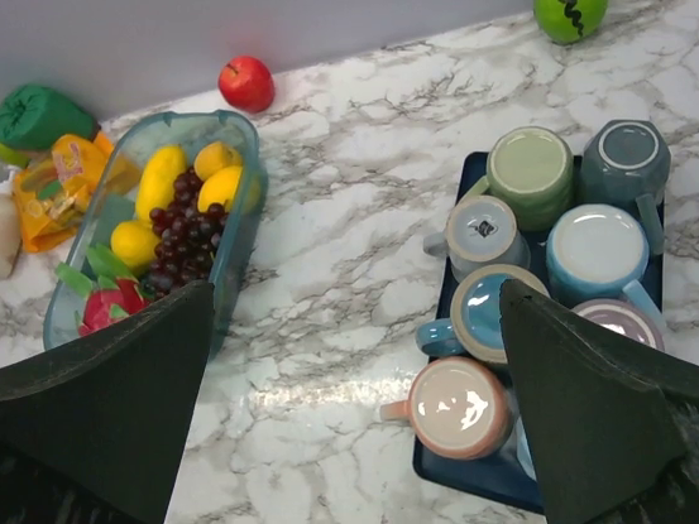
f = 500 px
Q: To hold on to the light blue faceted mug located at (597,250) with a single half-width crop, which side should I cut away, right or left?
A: Left
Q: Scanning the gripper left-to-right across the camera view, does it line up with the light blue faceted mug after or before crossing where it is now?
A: After
